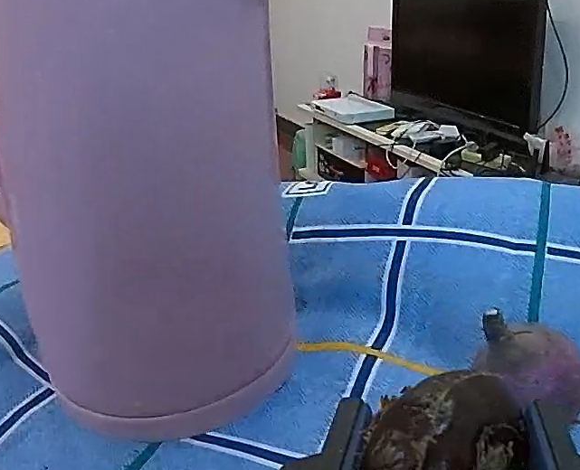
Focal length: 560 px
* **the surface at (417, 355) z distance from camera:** 265mm
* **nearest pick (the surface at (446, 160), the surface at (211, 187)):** The surface at (211, 187)
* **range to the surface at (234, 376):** 238mm
